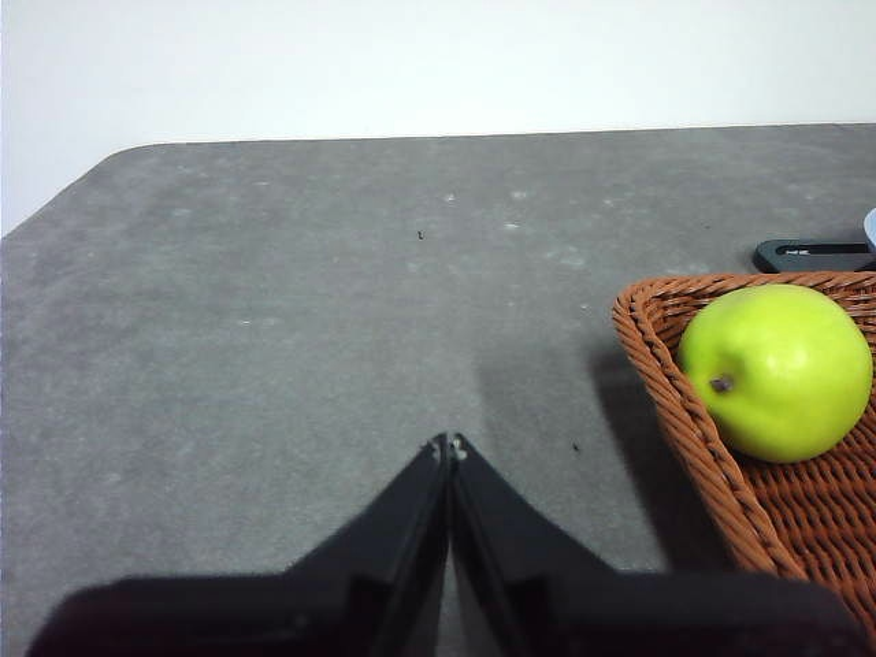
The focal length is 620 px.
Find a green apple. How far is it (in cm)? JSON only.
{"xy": [776, 362], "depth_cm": 23.0}
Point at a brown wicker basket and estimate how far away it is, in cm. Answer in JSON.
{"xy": [801, 519], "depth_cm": 24.4}
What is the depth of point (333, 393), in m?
0.335
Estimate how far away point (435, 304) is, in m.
0.413
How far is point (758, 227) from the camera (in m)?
0.509
